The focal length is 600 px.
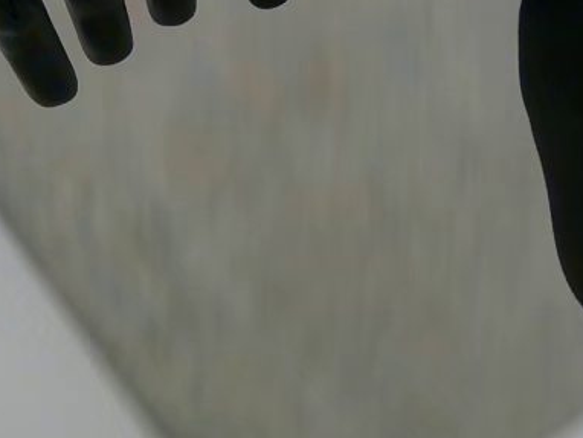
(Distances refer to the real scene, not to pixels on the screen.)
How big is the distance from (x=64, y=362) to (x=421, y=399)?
33.4 cm

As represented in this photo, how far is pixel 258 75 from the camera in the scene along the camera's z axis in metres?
0.551

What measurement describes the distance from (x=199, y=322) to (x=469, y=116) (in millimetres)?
314

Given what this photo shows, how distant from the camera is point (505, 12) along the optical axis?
0.549 m

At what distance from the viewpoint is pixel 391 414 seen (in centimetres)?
56.0

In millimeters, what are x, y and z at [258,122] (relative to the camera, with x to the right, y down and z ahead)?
(-30, -88, 552)

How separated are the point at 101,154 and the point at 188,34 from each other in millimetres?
136

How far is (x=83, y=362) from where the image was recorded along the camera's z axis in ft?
1.809

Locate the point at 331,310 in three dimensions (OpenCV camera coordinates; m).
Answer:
(0.038, 0.085, 0.557)

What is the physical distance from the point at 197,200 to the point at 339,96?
0.161 m

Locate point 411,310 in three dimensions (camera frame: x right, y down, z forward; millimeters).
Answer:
(111, 85, 557)

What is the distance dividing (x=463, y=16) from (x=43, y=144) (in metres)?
0.402

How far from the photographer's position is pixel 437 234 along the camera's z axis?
0.555 meters

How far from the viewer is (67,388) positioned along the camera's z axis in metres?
0.542

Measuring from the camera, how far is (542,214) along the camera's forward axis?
0.555 meters

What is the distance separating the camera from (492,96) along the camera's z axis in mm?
551

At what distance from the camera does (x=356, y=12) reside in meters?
0.548

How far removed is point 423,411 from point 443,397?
0.90 inches
